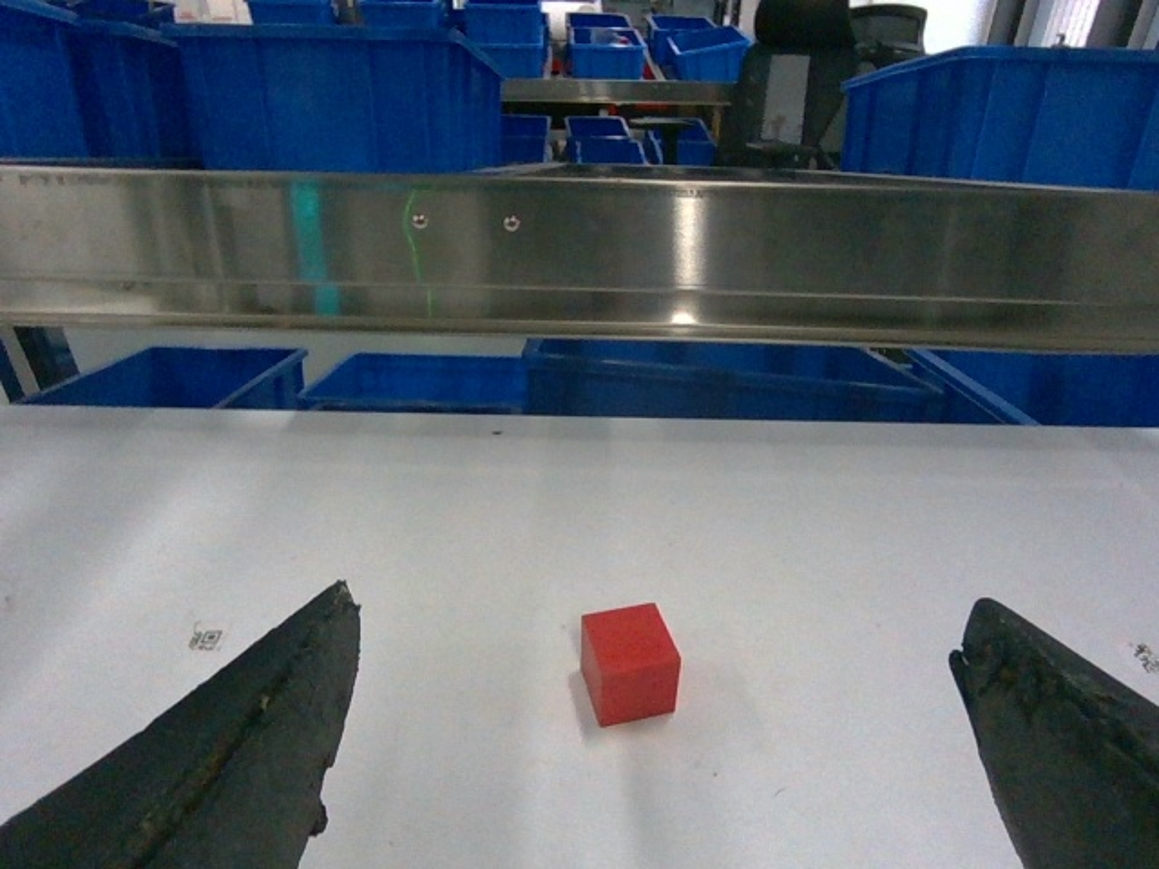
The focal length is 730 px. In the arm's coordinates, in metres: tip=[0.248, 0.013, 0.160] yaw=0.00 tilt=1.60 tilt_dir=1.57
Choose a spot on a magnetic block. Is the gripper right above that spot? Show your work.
Magnetic block: pixel (632, 665)
Going straight down, the gripper lands: below the picture
Gap right in the picture ≈ 0.006 m
Gap up in the picture ≈ 0.144 m
Picture right, in the arm's axes = (cos(yaw), sin(yaw)) = (cos(0.00), sin(0.00)) = (1.000, 0.000)
Picture up, in the arm's axes = (-sin(yaw), cos(yaw)) = (0.000, 1.000)
Move = gap right × picture right + gap up × picture up = 0.006 × (1.000, 0.000) + 0.144 × (0.000, 1.000) = (0.006, 0.144) m
Target = tip + move = (0.248, 0.013) + (0.006, 0.144) = (0.254, 0.157) m
Distance to move = √(0.006² + 0.144²) = 0.144 m
Lined up (within 0.02 m)? 0.144 ≥ 0.02, so no
